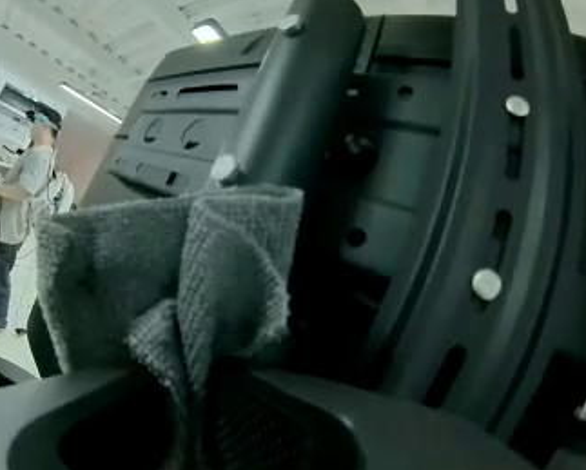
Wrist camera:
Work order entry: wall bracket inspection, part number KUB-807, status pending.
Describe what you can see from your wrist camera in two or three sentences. A grey, textured cloth is held up close at the gripper, in front of a large black structure with slots, holes and pale round fasteners. At the left edge, a person in a light T-shirt and dark headgear stands in the background. The room has a pale ceiling with bright lights.
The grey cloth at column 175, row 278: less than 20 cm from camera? yep
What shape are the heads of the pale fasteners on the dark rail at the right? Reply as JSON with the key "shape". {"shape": "round"}
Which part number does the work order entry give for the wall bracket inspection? KUB-807
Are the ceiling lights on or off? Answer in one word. On
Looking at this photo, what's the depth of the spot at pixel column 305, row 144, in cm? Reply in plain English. Maybe 12.5 cm.
